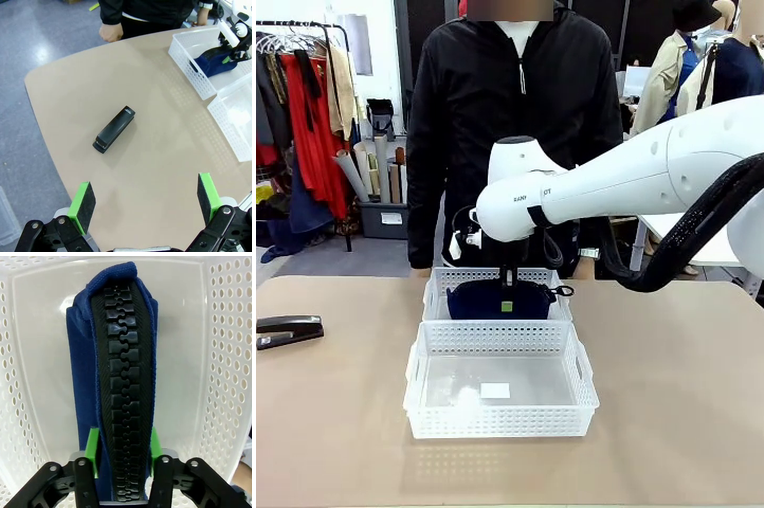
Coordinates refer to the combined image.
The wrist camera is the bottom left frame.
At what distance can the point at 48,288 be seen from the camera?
0.146m

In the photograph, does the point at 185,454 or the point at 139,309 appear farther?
the point at 185,454

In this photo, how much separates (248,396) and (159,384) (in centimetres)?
8.8

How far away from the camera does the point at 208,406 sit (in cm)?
18.4

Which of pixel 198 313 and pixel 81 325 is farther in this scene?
pixel 198 313

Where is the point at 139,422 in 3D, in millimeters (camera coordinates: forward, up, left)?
(86, -18, -6)

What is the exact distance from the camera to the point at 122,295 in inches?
3.22

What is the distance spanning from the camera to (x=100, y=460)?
115 millimetres

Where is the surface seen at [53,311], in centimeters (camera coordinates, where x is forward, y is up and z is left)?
(15.5, 6.4, 6.4)

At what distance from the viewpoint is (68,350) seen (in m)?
0.168

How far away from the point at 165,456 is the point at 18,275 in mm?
193

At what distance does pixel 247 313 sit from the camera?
0.116m

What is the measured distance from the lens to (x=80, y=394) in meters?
0.164

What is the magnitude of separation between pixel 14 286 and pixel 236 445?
25.1 centimetres

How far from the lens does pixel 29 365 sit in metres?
0.170

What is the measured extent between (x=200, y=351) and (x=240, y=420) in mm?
77

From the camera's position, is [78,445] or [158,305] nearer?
[158,305]

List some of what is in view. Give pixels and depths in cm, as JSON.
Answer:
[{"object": "pouch", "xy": [110, 361], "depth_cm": 8.2}]
